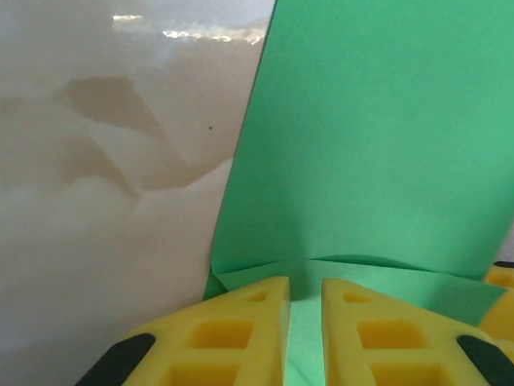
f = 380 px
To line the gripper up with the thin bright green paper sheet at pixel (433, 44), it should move 3 centimetres right and 6 centimetres up.
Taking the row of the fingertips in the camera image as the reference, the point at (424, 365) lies below it.
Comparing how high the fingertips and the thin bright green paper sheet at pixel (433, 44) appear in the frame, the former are lower.
